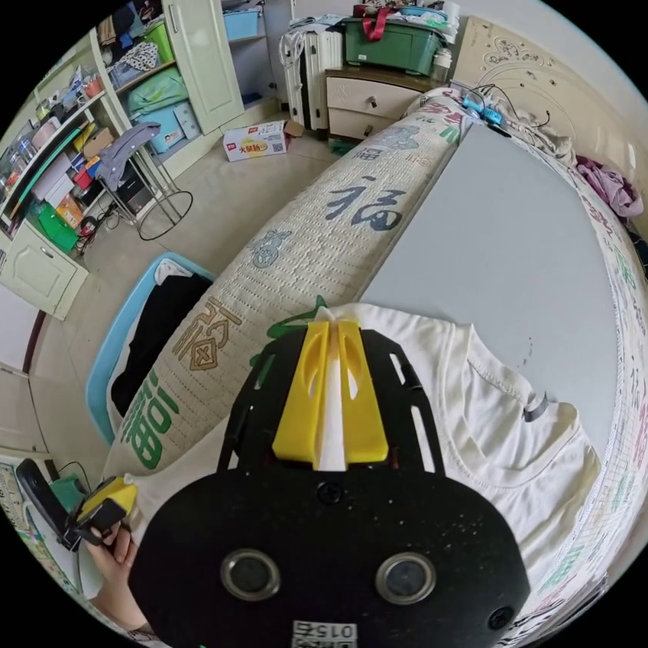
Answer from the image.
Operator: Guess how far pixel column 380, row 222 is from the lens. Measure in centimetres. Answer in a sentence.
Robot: The camera sees pixel column 380, row 222 at a depth of 23.3 cm.
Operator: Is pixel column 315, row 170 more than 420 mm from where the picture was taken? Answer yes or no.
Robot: yes
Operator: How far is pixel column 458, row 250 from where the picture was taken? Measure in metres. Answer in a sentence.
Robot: In this image, the depth of pixel column 458, row 250 is roughly 0.203 m.
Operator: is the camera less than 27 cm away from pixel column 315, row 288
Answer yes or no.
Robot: yes
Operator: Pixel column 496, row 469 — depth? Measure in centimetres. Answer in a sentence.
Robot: Pixel column 496, row 469 has a depth from the camera of 12.1 cm.
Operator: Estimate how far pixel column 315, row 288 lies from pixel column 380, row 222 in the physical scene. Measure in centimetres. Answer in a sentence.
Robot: Taking depth into account, pixel column 380, row 222 and pixel column 315, row 288 are 11.7 cm apart.
